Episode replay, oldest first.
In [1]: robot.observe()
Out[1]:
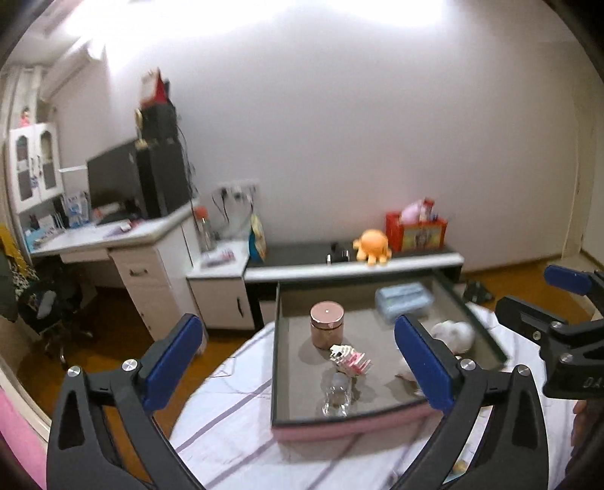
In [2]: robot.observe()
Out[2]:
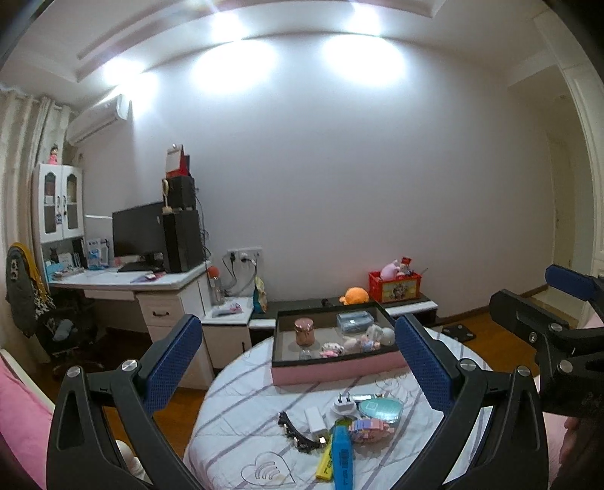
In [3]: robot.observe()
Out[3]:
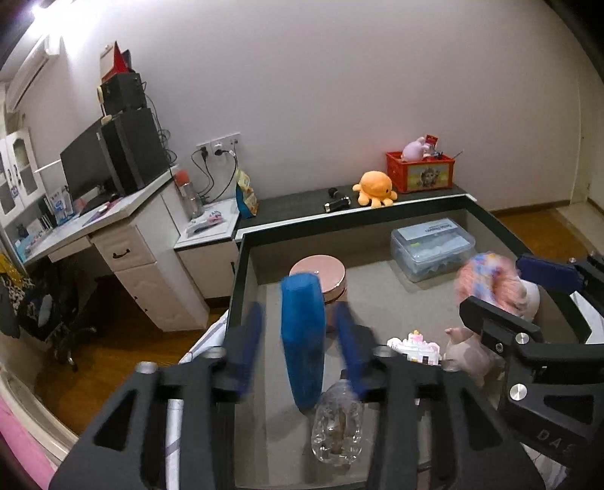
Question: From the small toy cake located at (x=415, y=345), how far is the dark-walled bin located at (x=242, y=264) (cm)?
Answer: Approx. 16.3 cm.

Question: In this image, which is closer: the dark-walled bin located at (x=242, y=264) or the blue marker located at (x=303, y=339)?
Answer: The blue marker.

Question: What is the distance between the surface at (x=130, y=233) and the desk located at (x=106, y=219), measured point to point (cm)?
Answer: Approx. 12.7 cm.

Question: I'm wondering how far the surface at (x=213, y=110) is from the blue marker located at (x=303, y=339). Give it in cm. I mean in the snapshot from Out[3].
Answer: Approx. 117.1 cm.

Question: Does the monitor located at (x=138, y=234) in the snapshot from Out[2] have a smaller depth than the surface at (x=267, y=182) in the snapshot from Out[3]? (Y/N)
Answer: N.

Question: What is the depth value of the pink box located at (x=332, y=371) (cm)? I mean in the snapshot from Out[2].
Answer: Approx. 37.9 cm.

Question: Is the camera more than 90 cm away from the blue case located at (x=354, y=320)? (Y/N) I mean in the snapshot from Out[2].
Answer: N.

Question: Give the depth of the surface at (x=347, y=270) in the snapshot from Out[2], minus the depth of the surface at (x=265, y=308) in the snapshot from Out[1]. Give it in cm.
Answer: 43.8 cm.

